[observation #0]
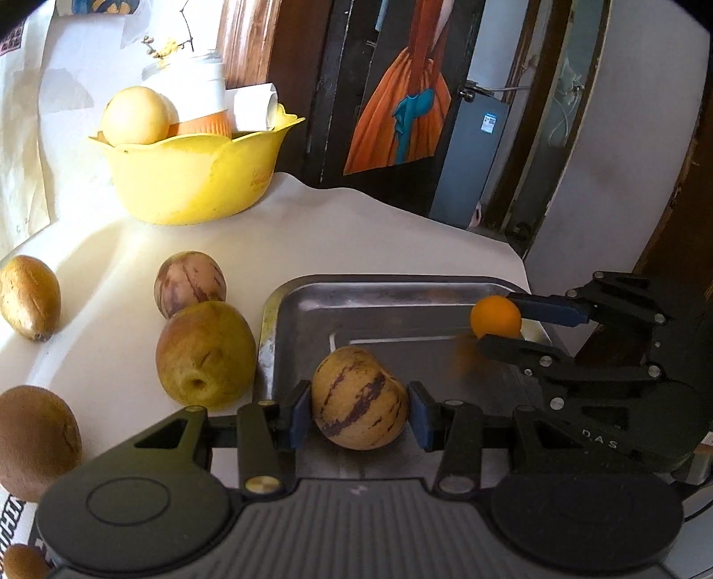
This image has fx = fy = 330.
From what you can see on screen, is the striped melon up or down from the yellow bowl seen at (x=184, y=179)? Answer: down
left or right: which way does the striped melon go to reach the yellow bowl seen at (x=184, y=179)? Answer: left
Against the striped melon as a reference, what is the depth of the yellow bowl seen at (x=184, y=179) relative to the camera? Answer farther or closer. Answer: farther
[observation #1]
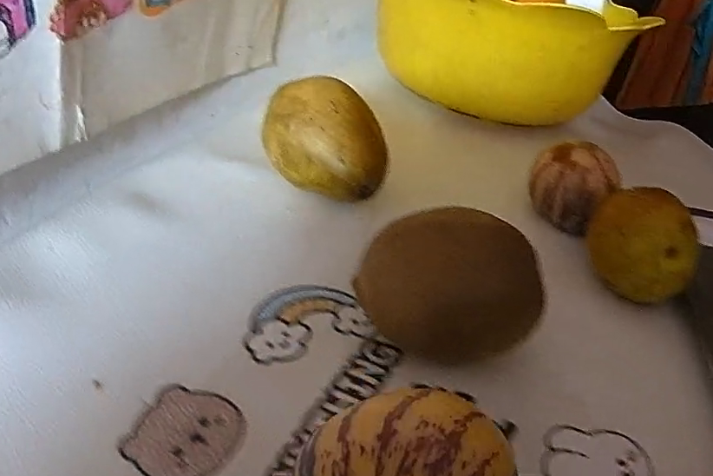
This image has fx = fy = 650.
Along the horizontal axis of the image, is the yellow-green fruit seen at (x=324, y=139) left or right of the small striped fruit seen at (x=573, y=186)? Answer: left
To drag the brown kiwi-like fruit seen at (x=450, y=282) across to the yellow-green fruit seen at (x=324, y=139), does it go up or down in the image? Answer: up
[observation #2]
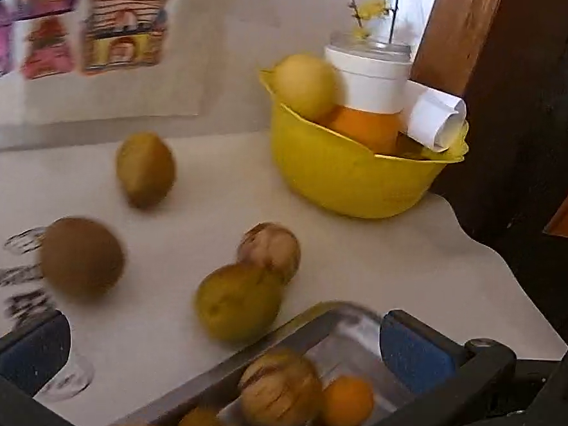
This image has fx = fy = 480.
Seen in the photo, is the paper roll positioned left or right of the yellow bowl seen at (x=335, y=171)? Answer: right
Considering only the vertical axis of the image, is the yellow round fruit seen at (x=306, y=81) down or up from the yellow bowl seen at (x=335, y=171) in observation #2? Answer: up
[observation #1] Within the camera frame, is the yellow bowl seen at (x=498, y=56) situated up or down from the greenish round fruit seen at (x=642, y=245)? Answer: up
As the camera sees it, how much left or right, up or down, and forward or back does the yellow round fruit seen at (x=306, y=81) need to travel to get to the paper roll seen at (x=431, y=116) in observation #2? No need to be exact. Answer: 13 centimeters right / 2 centimeters down / 4 centimeters forward
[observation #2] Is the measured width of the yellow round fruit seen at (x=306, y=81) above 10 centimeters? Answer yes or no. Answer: no
